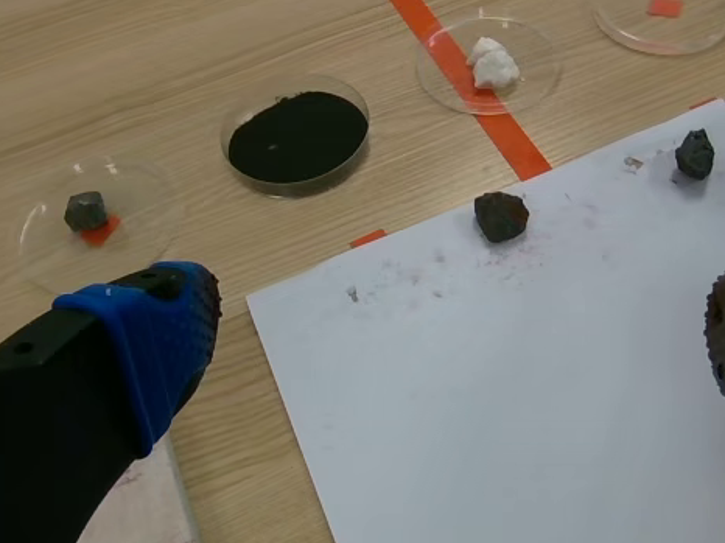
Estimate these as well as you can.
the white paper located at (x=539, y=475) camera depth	10.2 inches.
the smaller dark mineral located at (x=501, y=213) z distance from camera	12.2 inches.
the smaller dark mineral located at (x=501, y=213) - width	1.0 inches.
